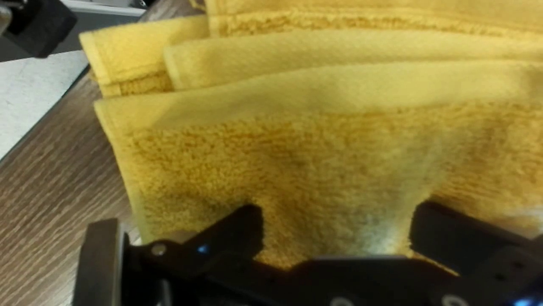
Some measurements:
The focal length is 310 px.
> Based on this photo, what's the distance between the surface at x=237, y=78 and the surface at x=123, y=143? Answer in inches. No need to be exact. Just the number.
2
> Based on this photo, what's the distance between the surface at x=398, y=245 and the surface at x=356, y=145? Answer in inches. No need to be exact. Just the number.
2
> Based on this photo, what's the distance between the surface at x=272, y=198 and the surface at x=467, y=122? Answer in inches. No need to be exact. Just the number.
3
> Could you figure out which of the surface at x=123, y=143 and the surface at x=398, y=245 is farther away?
surface at x=398, y=245
